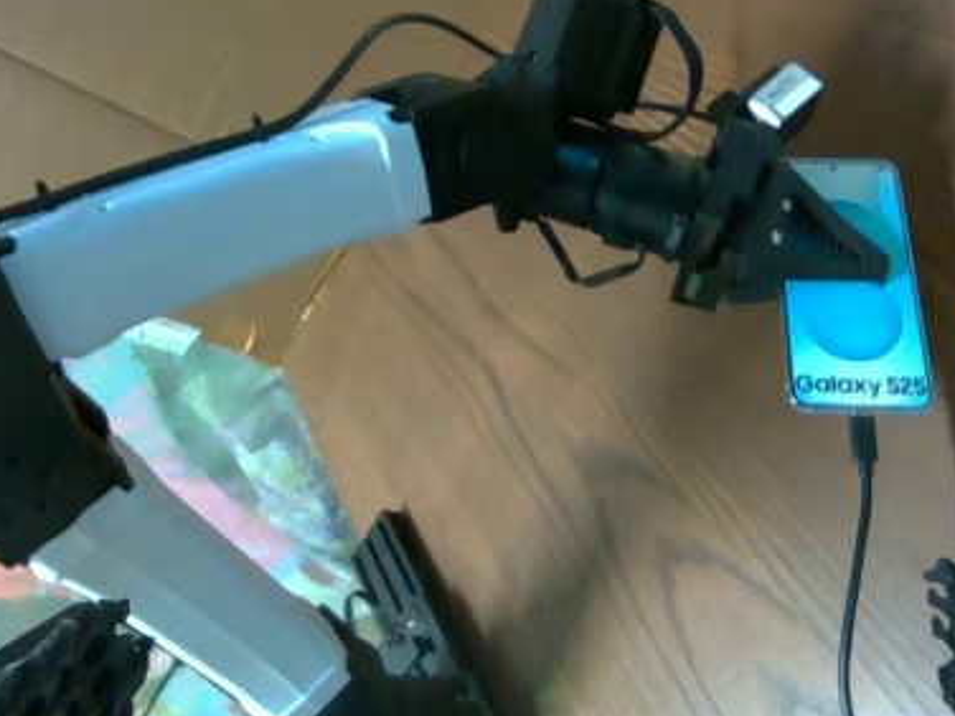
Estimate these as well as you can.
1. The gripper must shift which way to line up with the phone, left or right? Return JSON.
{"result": "right"}
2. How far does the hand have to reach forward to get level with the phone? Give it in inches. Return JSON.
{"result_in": 12.3}
